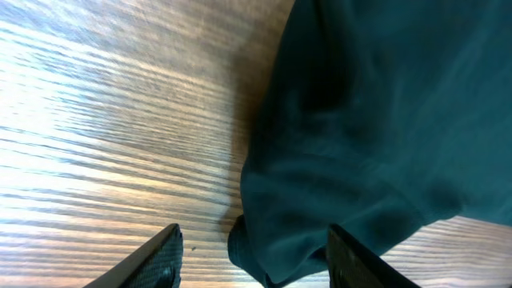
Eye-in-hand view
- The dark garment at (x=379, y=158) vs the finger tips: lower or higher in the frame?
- Higher.
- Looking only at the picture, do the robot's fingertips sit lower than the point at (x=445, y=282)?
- No.
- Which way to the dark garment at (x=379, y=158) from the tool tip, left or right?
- Right.
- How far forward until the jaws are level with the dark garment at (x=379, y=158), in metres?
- 0.063 m.
